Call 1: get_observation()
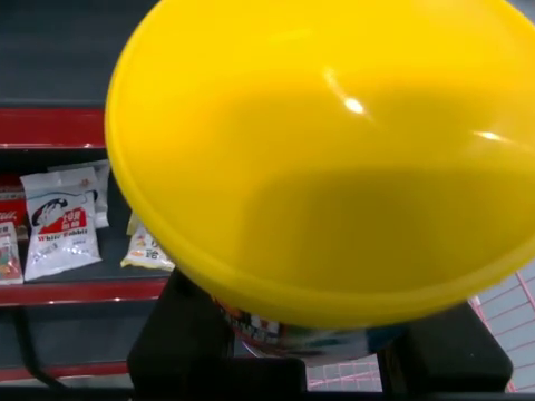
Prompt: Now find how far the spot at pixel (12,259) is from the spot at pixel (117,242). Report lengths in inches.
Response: around 7.4 in

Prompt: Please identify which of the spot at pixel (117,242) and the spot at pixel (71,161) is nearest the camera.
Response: the spot at pixel (117,242)

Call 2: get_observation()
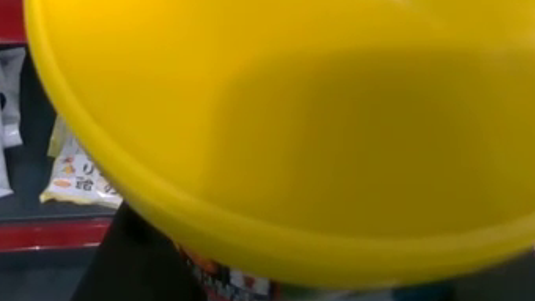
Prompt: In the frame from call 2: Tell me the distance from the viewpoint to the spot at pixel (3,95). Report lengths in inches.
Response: around 29.6 in

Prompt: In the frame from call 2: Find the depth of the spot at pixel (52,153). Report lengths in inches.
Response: around 29.3 in

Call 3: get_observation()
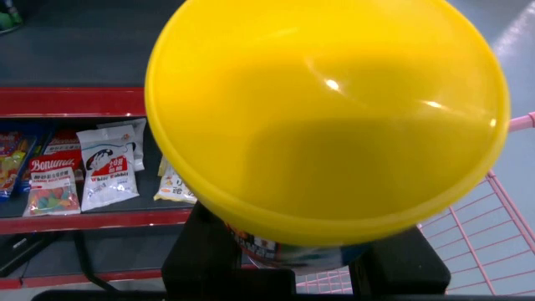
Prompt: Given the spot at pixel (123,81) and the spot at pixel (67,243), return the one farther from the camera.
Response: the spot at pixel (67,243)

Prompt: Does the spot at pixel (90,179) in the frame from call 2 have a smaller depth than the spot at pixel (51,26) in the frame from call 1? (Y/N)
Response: N

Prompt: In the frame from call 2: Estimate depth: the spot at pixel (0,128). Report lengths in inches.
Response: around 28.5 in

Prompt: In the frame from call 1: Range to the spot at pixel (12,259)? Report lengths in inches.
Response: around 27.4 in

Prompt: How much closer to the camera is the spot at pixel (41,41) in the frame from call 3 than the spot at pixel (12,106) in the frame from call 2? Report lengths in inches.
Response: 13.6 in

